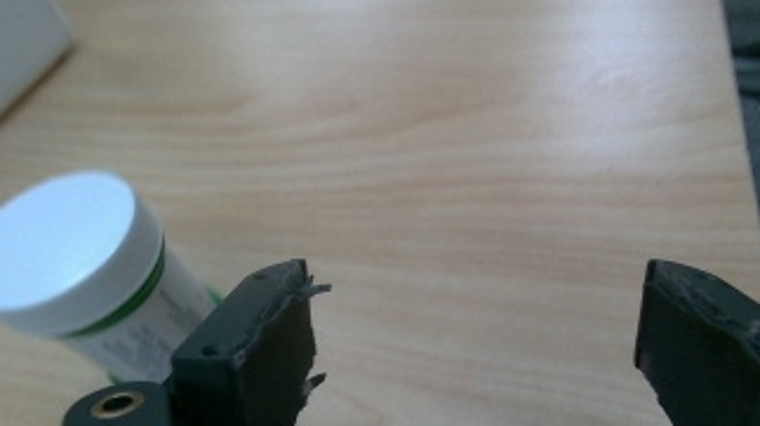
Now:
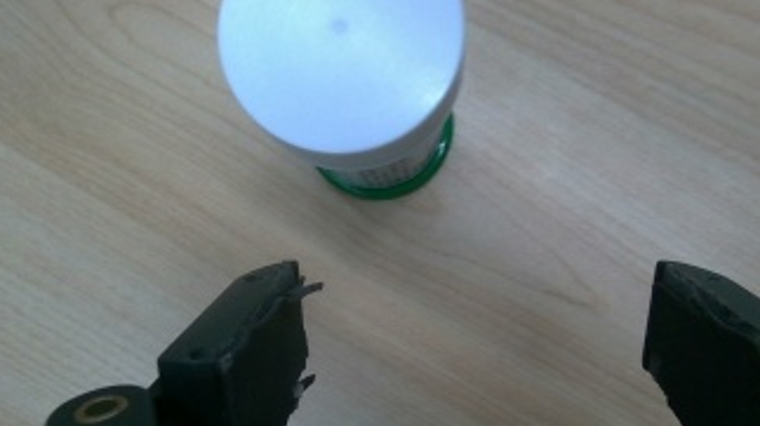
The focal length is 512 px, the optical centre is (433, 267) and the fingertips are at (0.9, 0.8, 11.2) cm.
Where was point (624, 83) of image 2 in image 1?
[362, 250]
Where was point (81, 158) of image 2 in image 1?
out of view
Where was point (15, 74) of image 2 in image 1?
out of view
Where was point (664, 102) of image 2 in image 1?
[396, 252]
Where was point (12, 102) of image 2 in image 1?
out of view
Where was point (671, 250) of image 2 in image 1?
[437, 351]
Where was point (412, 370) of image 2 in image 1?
out of view
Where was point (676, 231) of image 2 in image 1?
[436, 336]
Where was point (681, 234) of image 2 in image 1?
[441, 336]
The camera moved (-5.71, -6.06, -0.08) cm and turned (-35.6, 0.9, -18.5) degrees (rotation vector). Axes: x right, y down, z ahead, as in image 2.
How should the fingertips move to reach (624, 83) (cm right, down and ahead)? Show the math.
Same point in image 1: (362, 250)
Lens distortion: small
Without the rotation = (362, 250) rotated by (35.6, -0.9, 18.5) degrees = (407, -153)
Parallax in y = -153 - 83 = -236 px
Pixels from centre = -153 - 267 = -420 px
Depth = (focal length * move down - pixels from centre * move ahead) / parallax = (512 * (-6.06) - (-420) * (-0.08)) / (-236) = (-3102.72 - 33.6) / (-236) = -3136.32 / (-236) = 13.3 cm
Right of the camera = (x - centre x) * depth / focal length = (624 - 433) * 13.3 / 512 = 5.0 cm
Down from the camera = (y - centre y) * depth / focal length = (83 - 267) * 13.3 / 512 = -4.8 cm
Offset = (right, down, depth) - fingertips = (5.0, -4.8, 13.3) - (0.9, 0.8, 11.2) = (4.1, -5.6, 2.1) cm
Is that point where the fingertips would close? no
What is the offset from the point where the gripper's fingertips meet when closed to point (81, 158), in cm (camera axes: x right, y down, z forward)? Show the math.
Same point in image 1: out of view, so can't triangulate
Depth ~ 13.7 cm
Right of the camera = (x - centre x) * depth / focal length = (81 - 433) * 13.7 / 512 = -9.4 cm
Down from the camera = (y - centre y) * depth / focal length = (158 - 267) * 13.7 / 512 = -2.9 cm
Offset = (right, down, depth) - fingertips = (-9.4, -2.9, 13.7) - (0.9, 0.8, 11.2) = (-10.3, -3.7, 2.5) cm
Is that point where the fingertips would close? no
